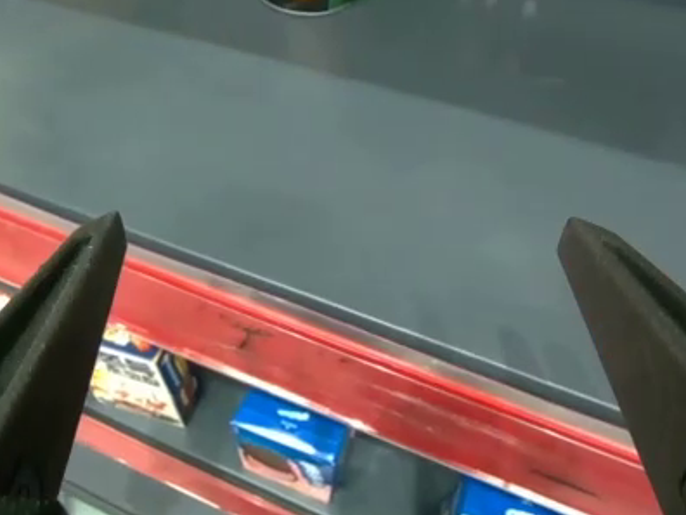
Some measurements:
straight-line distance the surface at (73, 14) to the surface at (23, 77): 3 inches.
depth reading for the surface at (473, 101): 13 inches.
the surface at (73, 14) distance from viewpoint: 15 inches.
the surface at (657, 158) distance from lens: 12 inches.
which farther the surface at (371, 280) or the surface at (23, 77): The surface at (23, 77).
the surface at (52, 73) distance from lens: 13 inches.
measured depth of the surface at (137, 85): 13 inches.
